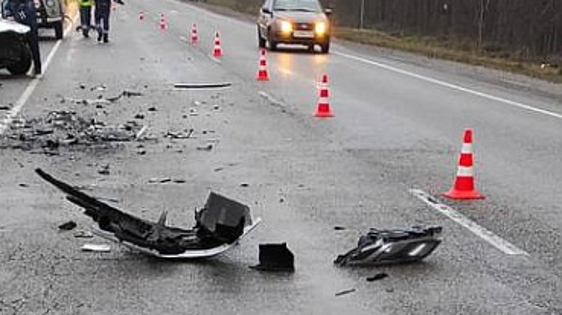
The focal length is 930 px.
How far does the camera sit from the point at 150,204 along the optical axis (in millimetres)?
7969

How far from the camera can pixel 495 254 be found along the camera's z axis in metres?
6.58

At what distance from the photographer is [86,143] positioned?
36.3 ft

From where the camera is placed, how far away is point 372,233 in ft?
21.9

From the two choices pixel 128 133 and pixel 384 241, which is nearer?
pixel 384 241

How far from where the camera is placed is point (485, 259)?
6466 mm

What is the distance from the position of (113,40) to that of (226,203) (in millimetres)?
23722

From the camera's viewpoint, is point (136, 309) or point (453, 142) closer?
point (136, 309)

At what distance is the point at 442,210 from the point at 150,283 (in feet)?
9.56

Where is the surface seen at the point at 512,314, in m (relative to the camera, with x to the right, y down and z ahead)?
(1.30, 0.88, 5.35)

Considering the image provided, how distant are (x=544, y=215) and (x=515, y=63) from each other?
18.5 m

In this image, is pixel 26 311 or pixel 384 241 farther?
pixel 384 241

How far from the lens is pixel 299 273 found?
241 inches

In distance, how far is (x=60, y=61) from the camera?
22.1 meters

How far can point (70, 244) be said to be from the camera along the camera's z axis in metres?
6.80

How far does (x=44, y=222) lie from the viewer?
739 centimetres

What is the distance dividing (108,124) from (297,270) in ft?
23.0

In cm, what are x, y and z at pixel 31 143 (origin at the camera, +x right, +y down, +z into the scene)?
(-295, -17, 1103)

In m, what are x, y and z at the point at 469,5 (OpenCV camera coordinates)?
(6.87, -5.54, 33.65)

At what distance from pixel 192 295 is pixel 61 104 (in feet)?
31.0

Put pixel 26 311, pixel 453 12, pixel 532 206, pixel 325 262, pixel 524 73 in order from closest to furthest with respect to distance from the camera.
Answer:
pixel 26 311 → pixel 325 262 → pixel 532 206 → pixel 524 73 → pixel 453 12

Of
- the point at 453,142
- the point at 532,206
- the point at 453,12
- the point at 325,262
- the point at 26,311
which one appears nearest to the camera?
the point at 26,311

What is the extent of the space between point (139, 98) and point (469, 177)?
8156 millimetres
